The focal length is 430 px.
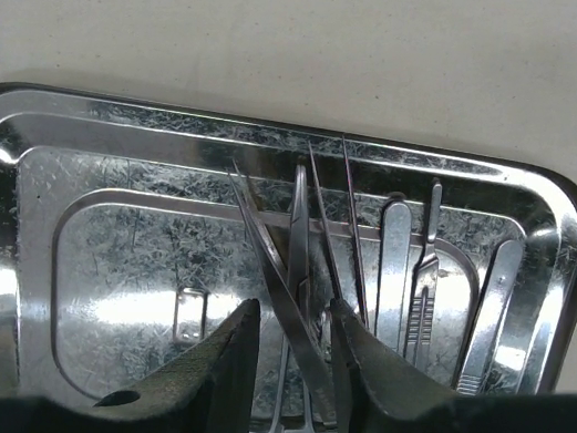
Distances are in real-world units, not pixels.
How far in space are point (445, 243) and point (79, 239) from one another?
0.144 m

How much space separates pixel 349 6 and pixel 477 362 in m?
0.150

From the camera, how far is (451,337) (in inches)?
6.83

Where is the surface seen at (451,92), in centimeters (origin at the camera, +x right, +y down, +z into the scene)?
(6.0, -4.6, 15.6)

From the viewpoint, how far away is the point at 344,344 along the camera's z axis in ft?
0.321

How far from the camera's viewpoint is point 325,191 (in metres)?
0.165

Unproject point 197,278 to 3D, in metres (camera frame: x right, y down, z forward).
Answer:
(-0.036, 0.025, 0.175)

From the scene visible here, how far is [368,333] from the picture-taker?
105 millimetres

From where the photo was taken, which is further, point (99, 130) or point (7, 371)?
point (7, 371)

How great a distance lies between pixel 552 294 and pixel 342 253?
87mm

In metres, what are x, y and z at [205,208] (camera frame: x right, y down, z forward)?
(-0.032, -0.003, 0.169)

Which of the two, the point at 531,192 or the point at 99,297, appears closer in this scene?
the point at 531,192

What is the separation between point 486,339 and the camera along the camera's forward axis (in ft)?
0.566

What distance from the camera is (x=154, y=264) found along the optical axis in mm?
175

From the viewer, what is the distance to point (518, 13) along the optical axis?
0.492 ft

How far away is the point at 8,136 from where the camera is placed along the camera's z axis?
166mm

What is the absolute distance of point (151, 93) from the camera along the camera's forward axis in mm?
162

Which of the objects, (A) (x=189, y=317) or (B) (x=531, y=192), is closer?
(B) (x=531, y=192)

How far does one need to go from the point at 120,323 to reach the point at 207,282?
4.1 centimetres

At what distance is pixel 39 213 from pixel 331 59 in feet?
0.412

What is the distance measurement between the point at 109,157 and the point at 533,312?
0.178m
